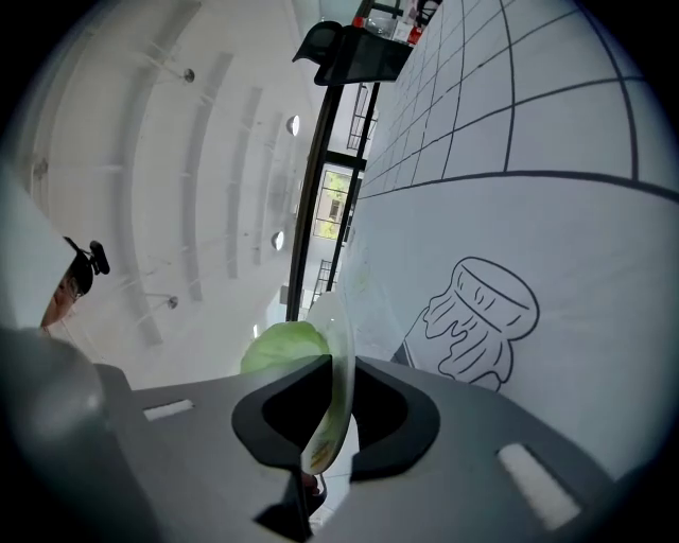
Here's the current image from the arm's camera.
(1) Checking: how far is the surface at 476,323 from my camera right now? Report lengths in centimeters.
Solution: 7.3 centimeters
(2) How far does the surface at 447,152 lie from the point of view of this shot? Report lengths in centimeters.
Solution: 11.3 centimeters
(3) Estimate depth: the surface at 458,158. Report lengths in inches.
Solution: 3.9 inches
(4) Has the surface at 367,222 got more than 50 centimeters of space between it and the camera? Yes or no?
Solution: no
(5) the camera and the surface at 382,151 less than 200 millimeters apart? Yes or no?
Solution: no
